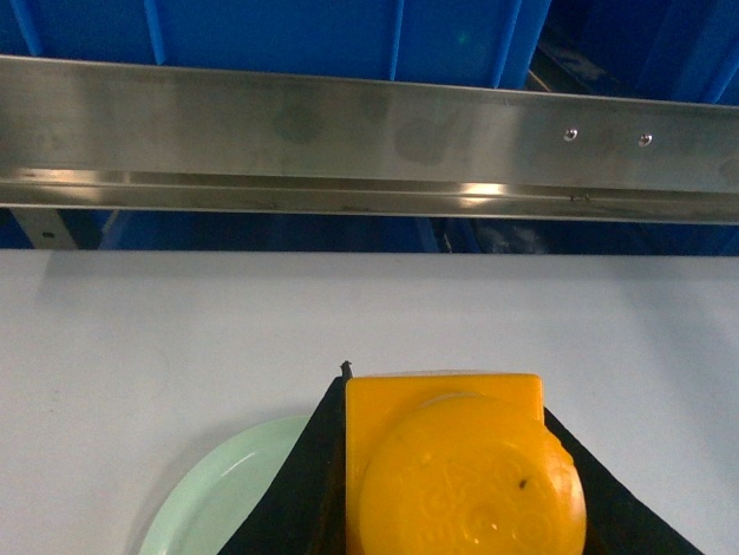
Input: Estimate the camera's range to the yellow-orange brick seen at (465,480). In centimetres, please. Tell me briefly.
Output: Approximately 6 cm.
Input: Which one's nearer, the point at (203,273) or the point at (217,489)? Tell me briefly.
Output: The point at (217,489) sits closer.
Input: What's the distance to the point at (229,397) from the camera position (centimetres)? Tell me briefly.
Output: It's 34 cm away.
